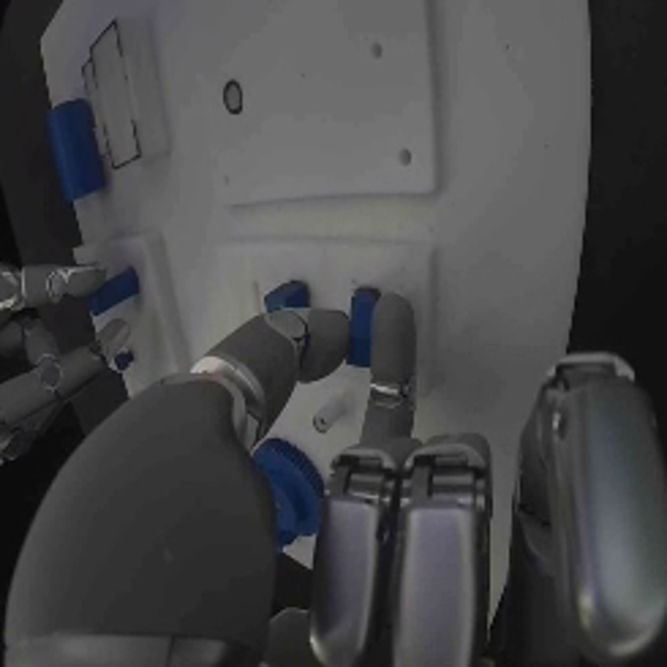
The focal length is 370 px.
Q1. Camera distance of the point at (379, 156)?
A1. 12.5 cm

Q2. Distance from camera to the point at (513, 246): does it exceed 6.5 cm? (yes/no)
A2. yes

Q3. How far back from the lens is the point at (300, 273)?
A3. 16.1 cm

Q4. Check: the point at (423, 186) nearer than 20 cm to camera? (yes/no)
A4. yes

